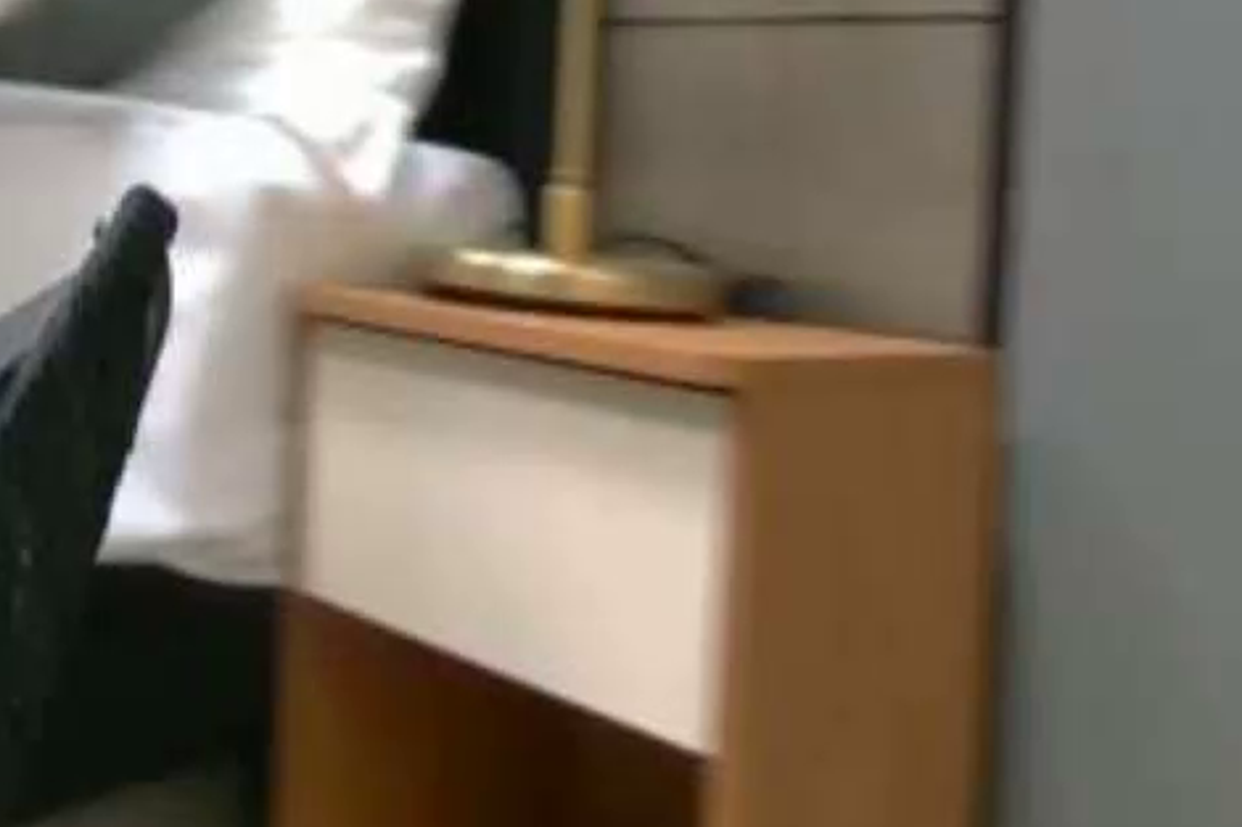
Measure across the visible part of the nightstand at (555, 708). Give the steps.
True size ≈ 49.0 cm
Endpoints: (281, 693), (985, 732)
Apparent size = √((985 − 281)² + (732 − 693)²) = 705 px
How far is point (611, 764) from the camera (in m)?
1.058
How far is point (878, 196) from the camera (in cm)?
98.3
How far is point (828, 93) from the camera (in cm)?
100.8
